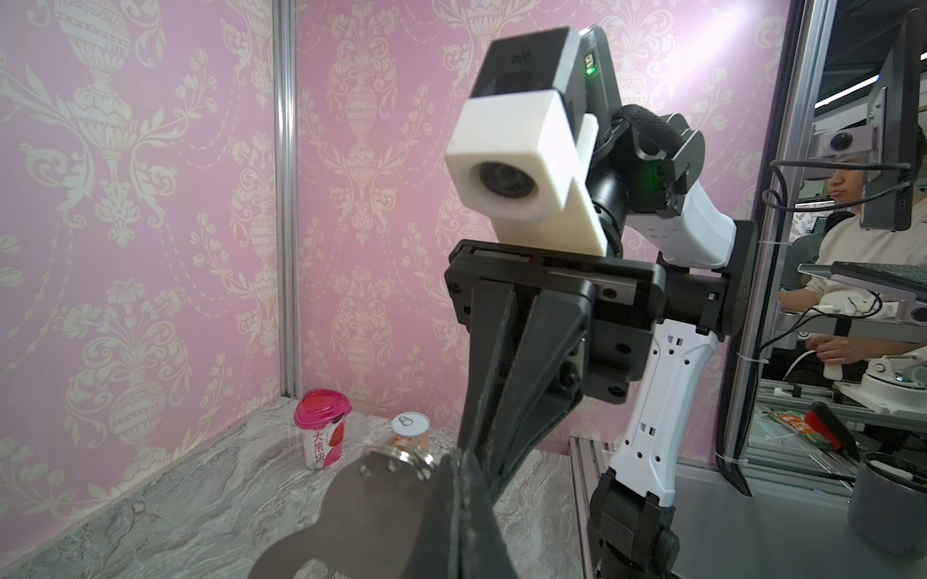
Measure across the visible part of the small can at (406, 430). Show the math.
Physical span ≈ 6.9 cm
Edges: (393, 430), (429, 431)
Span in the image = sqrt((429 - 393)^2 + (431 - 430)^2) = 36 px
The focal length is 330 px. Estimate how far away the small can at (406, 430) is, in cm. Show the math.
Distance = focal length * physical span / span in the image = 330 * 6.9 / 36 = 63.2 cm
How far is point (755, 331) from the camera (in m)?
0.58
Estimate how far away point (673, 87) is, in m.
0.59
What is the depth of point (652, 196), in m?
0.23
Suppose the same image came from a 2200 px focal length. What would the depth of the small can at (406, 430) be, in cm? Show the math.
Distance = focal length * physical span / span in the image = 2200 * 6.9 / 36 = 421.7 cm
